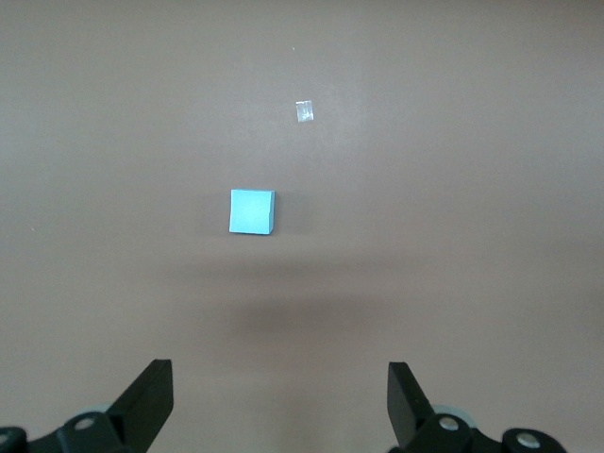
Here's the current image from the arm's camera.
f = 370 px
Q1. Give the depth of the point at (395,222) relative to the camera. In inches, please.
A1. 23.3

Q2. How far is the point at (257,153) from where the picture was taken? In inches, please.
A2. 22.5

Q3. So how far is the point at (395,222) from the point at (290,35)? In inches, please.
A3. 13.0

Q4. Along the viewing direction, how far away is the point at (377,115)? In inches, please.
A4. 22.2

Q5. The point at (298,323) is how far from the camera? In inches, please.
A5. 24.2

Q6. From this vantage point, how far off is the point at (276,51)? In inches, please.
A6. 21.6

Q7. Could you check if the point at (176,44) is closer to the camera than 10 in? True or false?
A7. false

